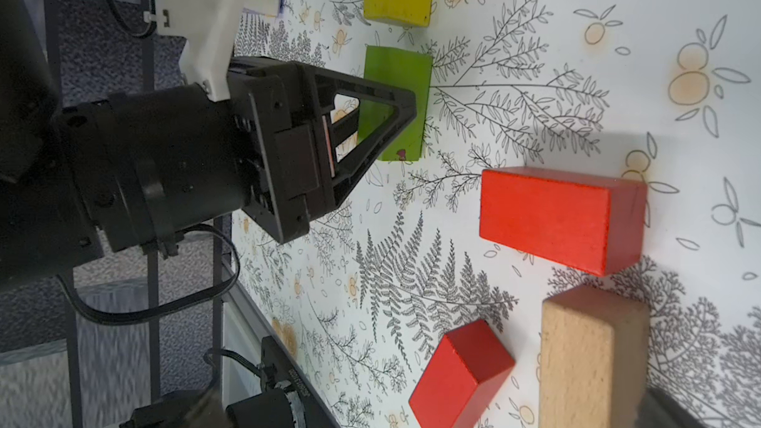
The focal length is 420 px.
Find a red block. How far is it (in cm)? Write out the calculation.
Location: (567, 217)
Endpoints: (480, 210), (642, 231)
Apparent span = √((642 - 480)² + (231 - 210)²) = 163 px
Actual span ≈ 6.3 cm
Distance from the camera = focal length · actual span / apparent span = 420 · 6.3 / 163 = 16.2 cm
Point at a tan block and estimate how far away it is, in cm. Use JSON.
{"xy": [596, 324], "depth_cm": 14.7}
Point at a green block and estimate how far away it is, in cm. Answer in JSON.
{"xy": [400, 68], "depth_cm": 24.1}
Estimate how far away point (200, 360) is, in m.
0.660
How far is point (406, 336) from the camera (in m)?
0.283
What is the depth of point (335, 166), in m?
0.196
